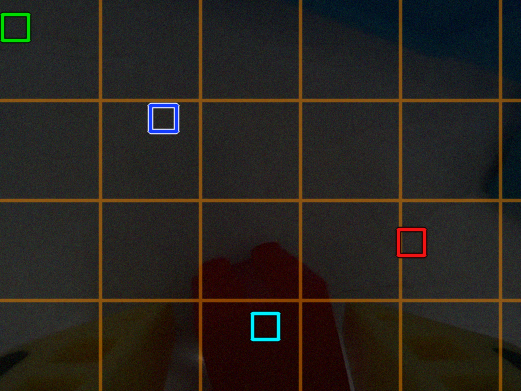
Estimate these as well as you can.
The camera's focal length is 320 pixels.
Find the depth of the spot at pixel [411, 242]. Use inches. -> 4.5 inches
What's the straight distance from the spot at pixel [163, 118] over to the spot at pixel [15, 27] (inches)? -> 1.7 inches
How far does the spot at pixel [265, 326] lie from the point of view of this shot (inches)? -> 2.9 inches
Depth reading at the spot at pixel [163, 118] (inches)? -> 3.6 inches
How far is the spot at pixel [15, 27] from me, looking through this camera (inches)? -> 3.3 inches
